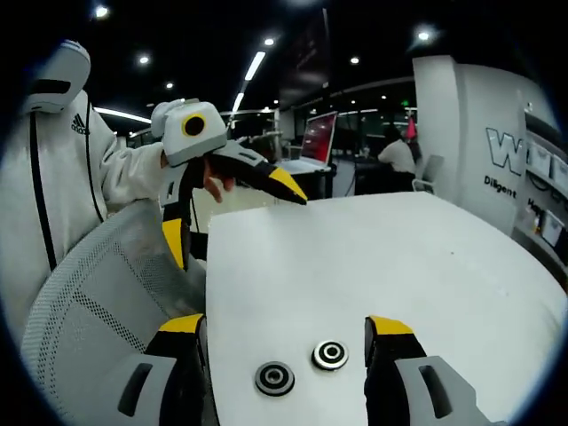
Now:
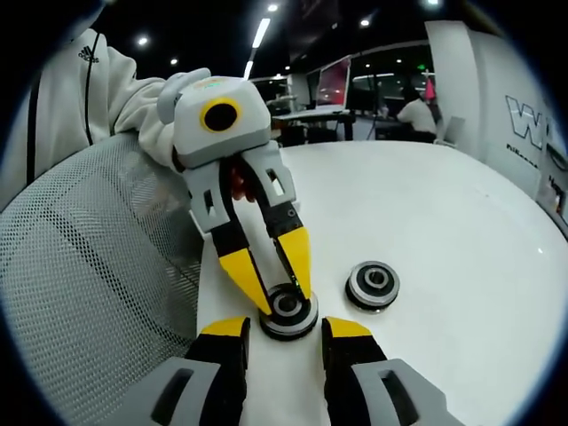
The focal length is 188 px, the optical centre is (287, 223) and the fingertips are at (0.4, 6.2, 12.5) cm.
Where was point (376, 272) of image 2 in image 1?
[332, 347]
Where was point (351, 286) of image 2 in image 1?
[315, 357]
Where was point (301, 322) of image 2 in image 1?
[283, 386]
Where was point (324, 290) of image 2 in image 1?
[297, 357]
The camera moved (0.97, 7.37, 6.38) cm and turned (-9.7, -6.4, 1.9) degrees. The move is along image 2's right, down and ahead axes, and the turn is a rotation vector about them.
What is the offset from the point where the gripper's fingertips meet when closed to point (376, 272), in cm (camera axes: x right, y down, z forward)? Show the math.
Same point in image 1: (332, 347)
Lens distortion: too large to triangulate
Estimated depth ≈ 13.2 cm
Right of the camera ≈ 7.0 cm
Down from the camera ≈ 3.8 cm
From the fingertips = (right, down, depth) - fingertips = (7.0, 3.8, 13.2) - (0.4, 6.2, 12.5) = (6.6, -2.4, 0.7) cm
Would closing now pinch that exact spot? no
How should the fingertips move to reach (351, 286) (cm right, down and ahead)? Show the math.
Same point in image 1: (315, 357)
Lens distortion: too large to triangulate
Estimated depth ≈ 13.1 cm
Right of the camera ≈ 4.8 cm
Down from the camera ≈ 4.7 cm
From the fingertips = (right, down, depth) - fingertips = (4.8, 4.7, 13.1) - (0.4, 6.2, 12.5) = (4.4, -1.5, 0.6) cm
Would closing now pinch that exact spot? maybe
